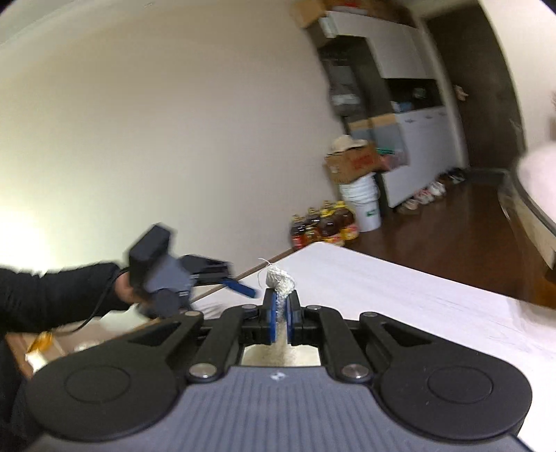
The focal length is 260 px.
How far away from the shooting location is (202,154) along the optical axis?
1640 mm

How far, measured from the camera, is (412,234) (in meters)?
1.760

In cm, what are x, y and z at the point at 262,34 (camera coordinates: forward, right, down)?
(163.7, -13.2, -165.7)

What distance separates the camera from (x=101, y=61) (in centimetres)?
114.9

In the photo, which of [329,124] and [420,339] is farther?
[329,124]

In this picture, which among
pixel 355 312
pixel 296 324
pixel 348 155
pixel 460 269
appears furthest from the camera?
pixel 348 155

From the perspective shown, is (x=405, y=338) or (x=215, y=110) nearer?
(x=405, y=338)

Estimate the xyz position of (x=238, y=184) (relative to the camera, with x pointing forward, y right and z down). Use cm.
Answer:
(178.7, -28.0, -37.2)

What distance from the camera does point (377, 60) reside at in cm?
181.3

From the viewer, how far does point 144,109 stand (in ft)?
4.584

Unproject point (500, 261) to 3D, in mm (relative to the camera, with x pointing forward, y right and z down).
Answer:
(1066, 1267, 143)

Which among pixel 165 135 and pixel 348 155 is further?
pixel 348 155

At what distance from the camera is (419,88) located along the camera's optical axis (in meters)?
2.390

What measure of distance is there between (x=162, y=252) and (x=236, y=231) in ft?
4.936

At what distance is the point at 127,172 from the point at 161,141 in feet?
0.984

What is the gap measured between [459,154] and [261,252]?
8.600 ft

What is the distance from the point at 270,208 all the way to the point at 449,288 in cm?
167.2

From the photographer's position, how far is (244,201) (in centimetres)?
182.2

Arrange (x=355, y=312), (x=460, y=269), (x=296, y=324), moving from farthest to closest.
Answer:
(x=460, y=269), (x=355, y=312), (x=296, y=324)

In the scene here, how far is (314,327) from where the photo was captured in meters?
0.098

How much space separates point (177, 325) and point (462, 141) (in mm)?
3451

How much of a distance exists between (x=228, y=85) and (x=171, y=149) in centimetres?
62.8

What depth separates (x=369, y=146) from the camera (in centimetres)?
191.6
